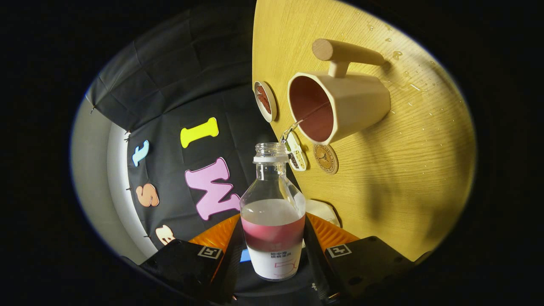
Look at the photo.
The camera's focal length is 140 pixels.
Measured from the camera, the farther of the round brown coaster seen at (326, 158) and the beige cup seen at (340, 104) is the round brown coaster.
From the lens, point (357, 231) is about twenty-six centimetres away.
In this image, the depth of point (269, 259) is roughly ten centimetres.
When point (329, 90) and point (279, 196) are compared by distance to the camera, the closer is point (329, 90).
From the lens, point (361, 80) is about nine centimetres away.
